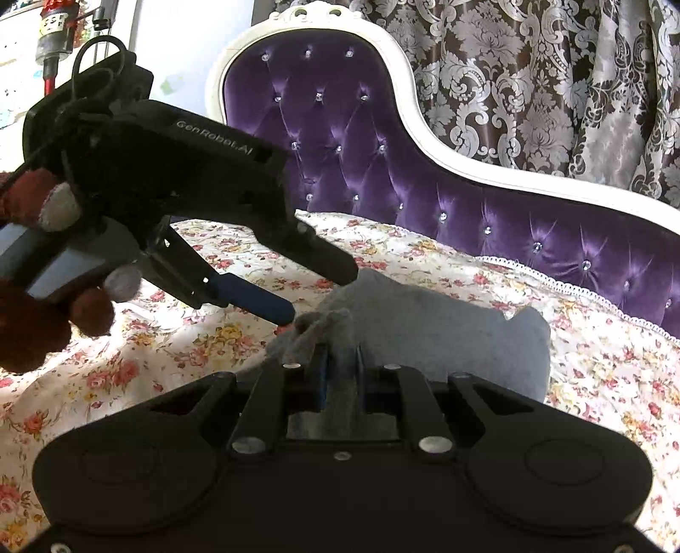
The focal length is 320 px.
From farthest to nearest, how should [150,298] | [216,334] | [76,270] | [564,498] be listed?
[150,298], [216,334], [76,270], [564,498]

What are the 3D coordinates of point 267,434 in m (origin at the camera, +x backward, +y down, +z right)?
(-0.057, 0.031, -0.015)

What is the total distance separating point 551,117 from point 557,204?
155 millimetres

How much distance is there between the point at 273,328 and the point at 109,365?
0.511ft

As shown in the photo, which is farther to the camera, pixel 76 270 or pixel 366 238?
pixel 366 238

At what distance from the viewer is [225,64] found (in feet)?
1.843

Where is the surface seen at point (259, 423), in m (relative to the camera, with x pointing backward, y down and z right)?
(-0.060, 0.030, -0.018)

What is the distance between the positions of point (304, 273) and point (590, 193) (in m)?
0.471

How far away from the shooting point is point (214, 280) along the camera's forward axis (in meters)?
0.176

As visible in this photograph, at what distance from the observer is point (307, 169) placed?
2.114 feet

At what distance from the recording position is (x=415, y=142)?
22.60 inches

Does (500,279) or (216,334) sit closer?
(216,334)

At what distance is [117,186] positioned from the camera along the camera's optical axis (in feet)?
0.340

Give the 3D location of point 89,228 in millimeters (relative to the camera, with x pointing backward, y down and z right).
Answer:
(-104, -22, -111)

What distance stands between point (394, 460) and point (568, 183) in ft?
1.805

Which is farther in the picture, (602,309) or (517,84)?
(517,84)

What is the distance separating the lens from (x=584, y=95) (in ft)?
1.113

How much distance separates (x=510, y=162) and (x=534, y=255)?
0.193 m

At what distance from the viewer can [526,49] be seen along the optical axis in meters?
0.400

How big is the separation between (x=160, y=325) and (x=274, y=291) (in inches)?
5.12

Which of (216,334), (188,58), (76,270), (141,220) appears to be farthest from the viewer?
(188,58)

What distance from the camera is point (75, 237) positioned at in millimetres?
99

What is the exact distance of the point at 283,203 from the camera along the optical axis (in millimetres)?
111
